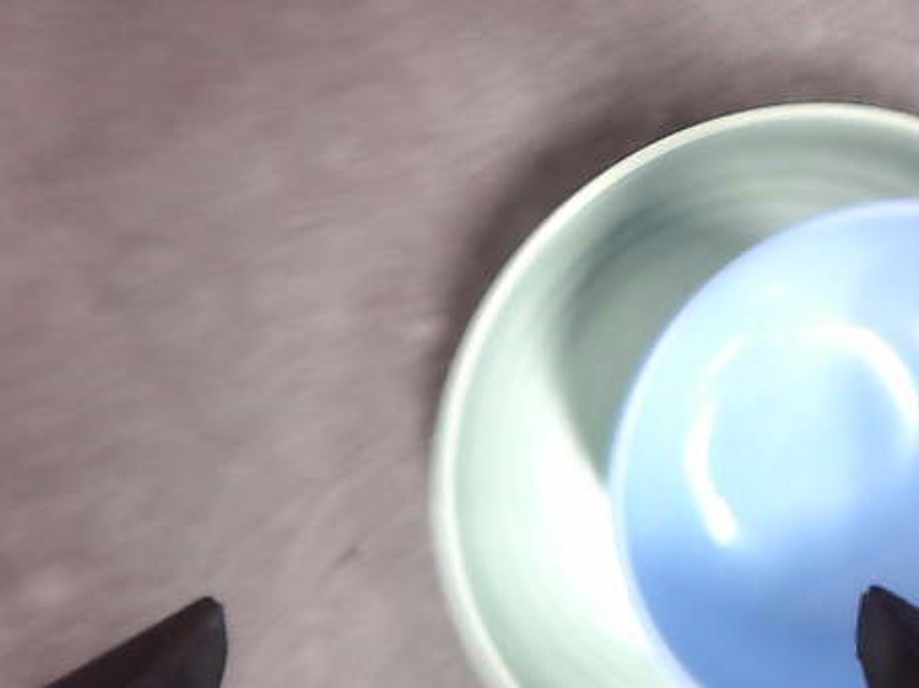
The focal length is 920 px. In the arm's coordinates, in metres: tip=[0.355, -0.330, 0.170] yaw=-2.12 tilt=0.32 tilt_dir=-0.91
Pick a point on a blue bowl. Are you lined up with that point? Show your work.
Blue bowl: at (901, 401)
Spot straight below the gripper: (495, 478)
Offset right in the picture ≈ 0.119 m
Offset up in the picture ≈ 0.019 m
Picture right, in the arm's axes = (cos(yaw), sin(yaw)) = (cos(-2.12), sin(-2.12)) = (-0.522, -0.853)
Picture up, in the arm's axes = (-sin(yaw), cos(yaw)) = (0.853, -0.522)
Move = offset right · picture right + offset up · picture up = 0.119 · (-0.522, -0.853) + 0.019 · (0.853, -0.522) = (-0.046, -0.111) m
New position = tip + move = (0.355, -0.330) + (-0.046, -0.111) = (0.309, -0.441) m
Distance to move = √((-0.046)² + (-0.111)²) = 0.120 m
Lined up (within 0.02 m)? 0.120 ≥ 0.02, so no
